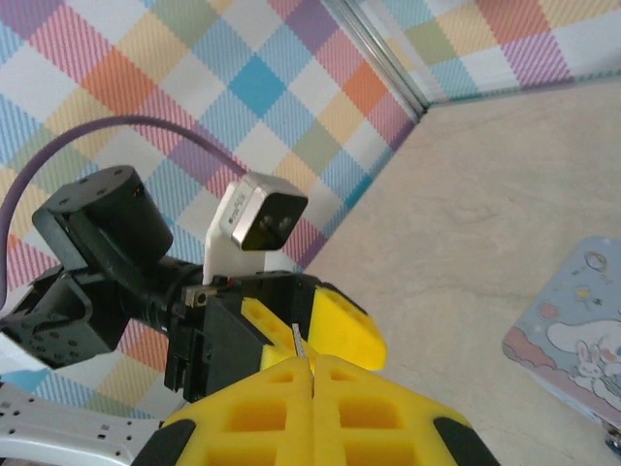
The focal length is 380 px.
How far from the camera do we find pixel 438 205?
1.997 feet

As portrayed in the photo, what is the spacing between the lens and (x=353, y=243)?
2.345ft

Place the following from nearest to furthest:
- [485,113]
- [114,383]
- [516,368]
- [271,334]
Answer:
[271,334]
[516,368]
[485,113]
[114,383]

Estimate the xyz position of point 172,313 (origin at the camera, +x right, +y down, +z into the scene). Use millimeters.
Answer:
(-86, 51, 246)

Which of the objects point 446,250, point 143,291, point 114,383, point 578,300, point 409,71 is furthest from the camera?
point 409,71

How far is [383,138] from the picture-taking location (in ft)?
2.902

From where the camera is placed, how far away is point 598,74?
1.816 feet

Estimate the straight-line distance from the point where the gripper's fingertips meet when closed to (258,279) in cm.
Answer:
15.0

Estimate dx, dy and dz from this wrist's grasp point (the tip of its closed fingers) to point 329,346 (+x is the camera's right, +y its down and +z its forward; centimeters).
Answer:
(1.4, 3.8, 15.6)

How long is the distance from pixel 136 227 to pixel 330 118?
64.6 cm

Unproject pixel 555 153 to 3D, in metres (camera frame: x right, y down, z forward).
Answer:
(0.332, -0.107, 0.503)

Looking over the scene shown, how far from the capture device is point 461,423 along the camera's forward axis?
6.1 cm

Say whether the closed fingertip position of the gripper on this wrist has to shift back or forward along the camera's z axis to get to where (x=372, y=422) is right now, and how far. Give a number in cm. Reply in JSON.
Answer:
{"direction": "back", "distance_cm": 2.1}

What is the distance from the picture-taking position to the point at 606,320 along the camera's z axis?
0.903ft

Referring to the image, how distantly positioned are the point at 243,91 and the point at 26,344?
0.581 meters

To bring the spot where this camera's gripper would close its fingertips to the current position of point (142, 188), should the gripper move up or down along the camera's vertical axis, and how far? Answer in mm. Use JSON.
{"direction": "up", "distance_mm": 65}

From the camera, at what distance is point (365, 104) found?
0.849m

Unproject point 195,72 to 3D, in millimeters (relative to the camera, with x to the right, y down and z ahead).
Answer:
(-202, -296, 693)

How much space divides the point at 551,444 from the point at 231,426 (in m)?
0.360

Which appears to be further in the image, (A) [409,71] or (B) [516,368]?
(A) [409,71]

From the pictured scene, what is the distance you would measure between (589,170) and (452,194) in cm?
18.5

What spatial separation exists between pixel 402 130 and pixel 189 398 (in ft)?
2.713

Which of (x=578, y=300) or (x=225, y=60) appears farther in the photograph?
(x=225, y=60)

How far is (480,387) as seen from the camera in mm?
384

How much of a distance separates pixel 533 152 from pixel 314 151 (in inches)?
16.50

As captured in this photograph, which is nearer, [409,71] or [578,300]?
[578,300]

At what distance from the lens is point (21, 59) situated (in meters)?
0.588
